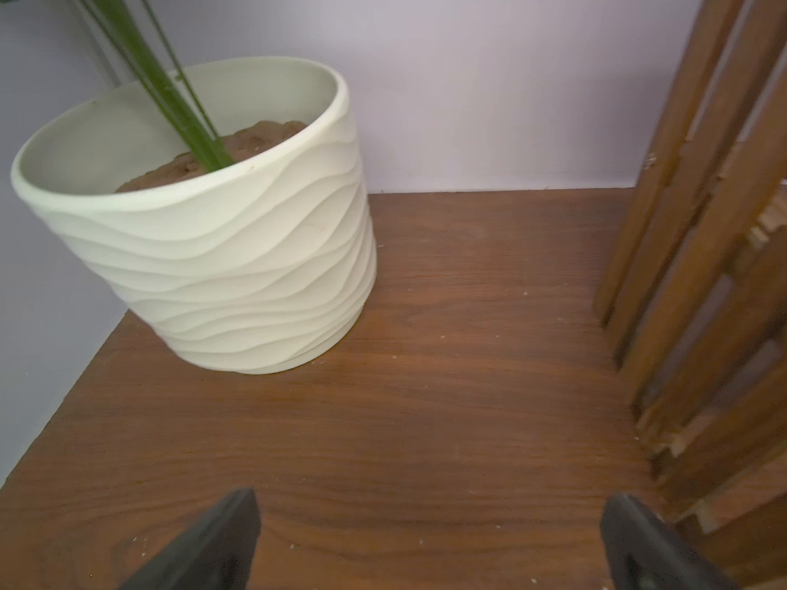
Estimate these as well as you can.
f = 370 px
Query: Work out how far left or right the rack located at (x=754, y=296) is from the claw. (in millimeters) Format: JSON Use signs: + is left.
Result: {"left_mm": -143}
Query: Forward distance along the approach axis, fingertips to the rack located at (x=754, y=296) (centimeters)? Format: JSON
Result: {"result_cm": 7.9}
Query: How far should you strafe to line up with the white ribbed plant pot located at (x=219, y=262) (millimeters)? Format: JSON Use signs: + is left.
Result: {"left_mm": 122}
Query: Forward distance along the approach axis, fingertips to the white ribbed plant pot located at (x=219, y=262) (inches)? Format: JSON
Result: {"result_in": 5.4}
